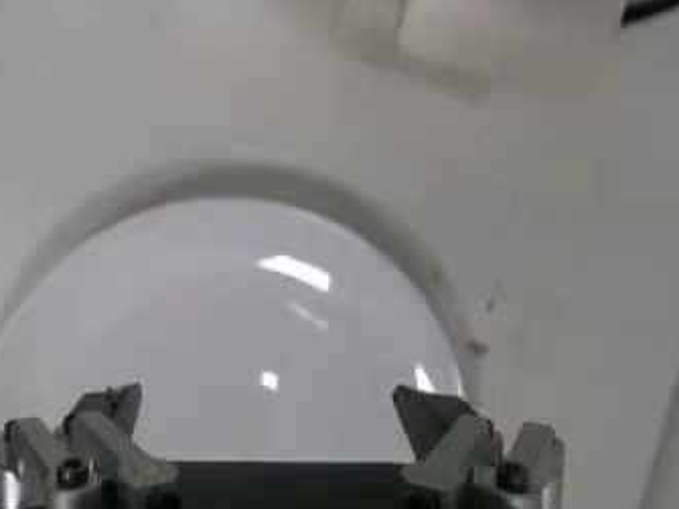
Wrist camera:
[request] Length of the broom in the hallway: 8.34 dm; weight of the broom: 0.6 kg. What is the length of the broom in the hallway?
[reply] 8.34 dm
[request] The plate at column 232, row 323 to pixel column 406, row 90, how far, in cm?
[reply] 19.4 cm.
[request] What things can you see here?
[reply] A shiny white round dish, gripper fingers, a pale surface
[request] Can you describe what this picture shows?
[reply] A gripper's two grey jaws are at the bottom edge, in front of a glossy white round dish on a pale, slightly marked surface.
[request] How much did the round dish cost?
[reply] The photo can't tell me what the dish cost.
